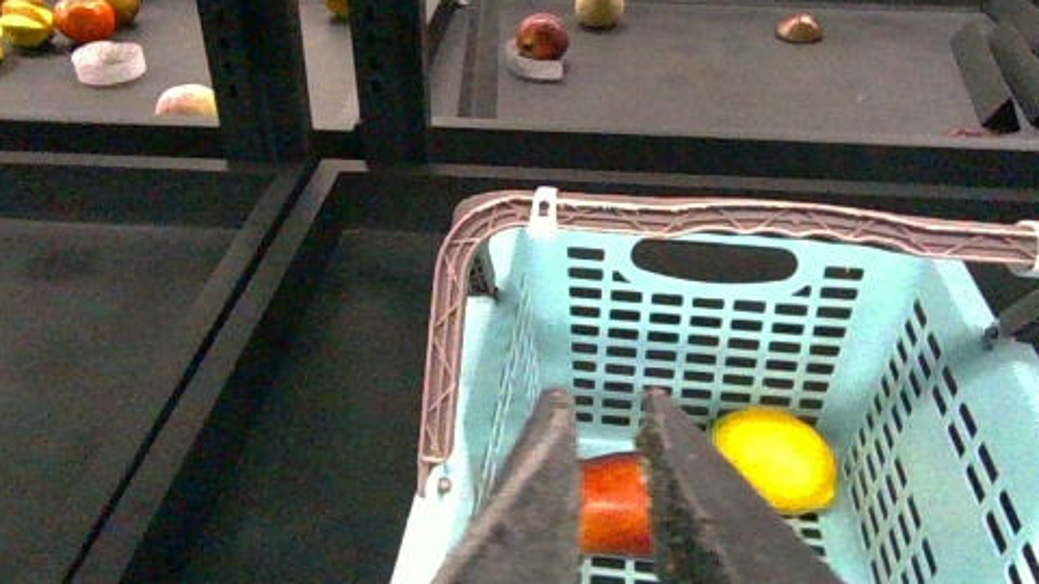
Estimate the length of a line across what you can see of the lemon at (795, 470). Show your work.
Real size ≈ 8.1 cm
Edges: (736, 411), (828, 502)
Apparent size = √((828 - 736)² + (502 - 411)²) = 129 px
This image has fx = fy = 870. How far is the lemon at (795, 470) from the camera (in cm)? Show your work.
Distance = focal length · real size / apparent size = 870 · 8.1 / 129 = 54.6 cm
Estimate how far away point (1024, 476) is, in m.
0.391
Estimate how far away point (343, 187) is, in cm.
90.5
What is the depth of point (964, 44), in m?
1.367
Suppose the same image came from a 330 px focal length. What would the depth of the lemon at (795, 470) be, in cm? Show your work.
Distance = focal length · real size / apparent size = 330 · 8.1 / 129 = 20.7 cm
